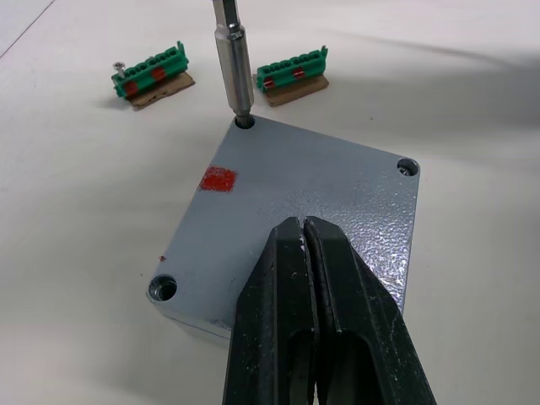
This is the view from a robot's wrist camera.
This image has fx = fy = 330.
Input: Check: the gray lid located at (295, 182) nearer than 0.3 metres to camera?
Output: Yes
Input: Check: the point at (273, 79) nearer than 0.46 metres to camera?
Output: Yes
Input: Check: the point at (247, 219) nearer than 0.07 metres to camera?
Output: No
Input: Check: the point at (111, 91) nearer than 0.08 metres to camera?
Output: No
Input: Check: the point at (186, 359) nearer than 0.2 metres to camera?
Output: Yes
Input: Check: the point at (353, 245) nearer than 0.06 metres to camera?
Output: No
